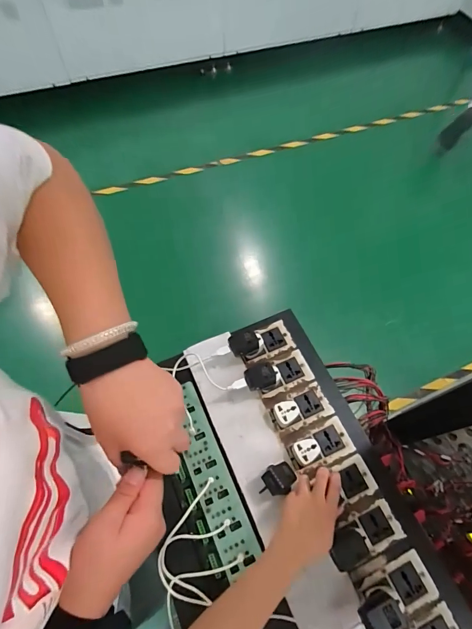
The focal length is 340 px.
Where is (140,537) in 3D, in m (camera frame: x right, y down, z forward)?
(-0.084, 0.198, 0.282)

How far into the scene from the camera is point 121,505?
0.939 feet

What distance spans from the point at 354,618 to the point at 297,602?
3.12 inches

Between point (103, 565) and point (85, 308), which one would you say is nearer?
point (103, 565)

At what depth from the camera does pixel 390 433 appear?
25.24 inches

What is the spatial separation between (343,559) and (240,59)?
111.42 inches

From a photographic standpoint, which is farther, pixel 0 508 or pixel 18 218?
pixel 18 218

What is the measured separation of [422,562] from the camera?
458 mm

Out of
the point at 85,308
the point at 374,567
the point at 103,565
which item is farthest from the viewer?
the point at 374,567

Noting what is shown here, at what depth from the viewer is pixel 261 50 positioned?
236.8 cm

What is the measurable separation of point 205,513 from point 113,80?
104.06 inches

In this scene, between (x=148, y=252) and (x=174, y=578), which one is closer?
(x=174, y=578)

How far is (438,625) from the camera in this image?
42.1cm

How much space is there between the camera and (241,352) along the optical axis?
58.7cm

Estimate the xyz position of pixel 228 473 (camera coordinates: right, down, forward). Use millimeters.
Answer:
(-12, 266, 535)

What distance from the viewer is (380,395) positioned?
638 mm

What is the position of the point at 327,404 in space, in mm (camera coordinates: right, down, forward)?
(162, 163, 579)

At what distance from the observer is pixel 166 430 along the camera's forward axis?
0.288m

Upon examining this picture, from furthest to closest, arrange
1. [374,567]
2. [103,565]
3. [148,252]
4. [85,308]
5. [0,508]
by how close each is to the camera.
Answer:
[148,252]
[374,567]
[85,308]
[103,565]
[0,508]

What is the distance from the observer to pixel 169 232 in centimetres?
228.0

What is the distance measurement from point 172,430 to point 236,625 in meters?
0.228

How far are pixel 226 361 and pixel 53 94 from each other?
101.25 inches

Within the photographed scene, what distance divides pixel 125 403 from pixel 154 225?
202.1cm
